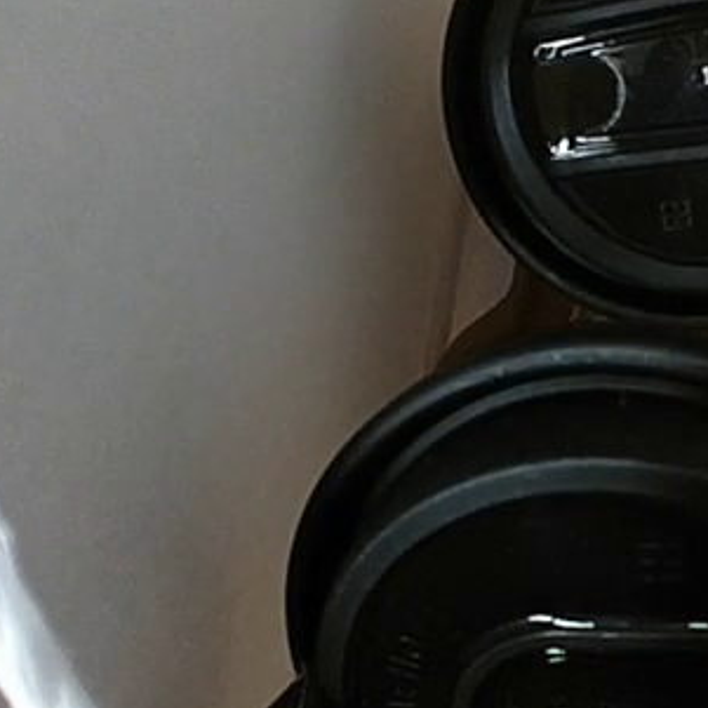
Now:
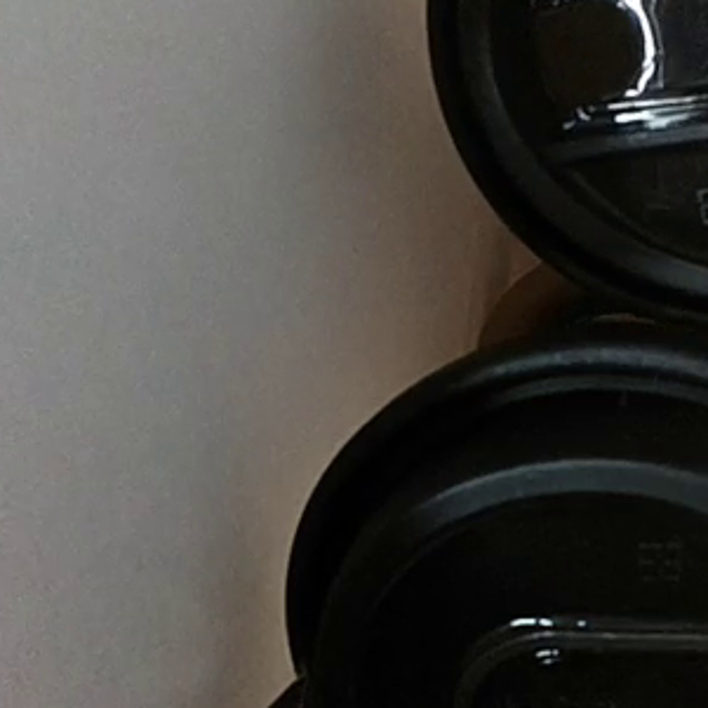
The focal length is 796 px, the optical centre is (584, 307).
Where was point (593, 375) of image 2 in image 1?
moved
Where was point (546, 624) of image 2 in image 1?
moved
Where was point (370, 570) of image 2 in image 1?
moved
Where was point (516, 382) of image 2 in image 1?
moved
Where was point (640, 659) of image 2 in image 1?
moved
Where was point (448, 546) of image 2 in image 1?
moved
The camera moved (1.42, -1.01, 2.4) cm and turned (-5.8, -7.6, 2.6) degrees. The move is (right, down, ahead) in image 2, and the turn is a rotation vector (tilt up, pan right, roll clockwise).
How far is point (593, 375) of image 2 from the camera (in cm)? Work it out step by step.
Same point in image 1: it moved, so can't triangulate
Depth by eye ≈ 9.0 cm
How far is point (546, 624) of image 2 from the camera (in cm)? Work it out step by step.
Same point in image 1: it moved, so can't triangulate
Depth by eye ≈ 7.9 cm
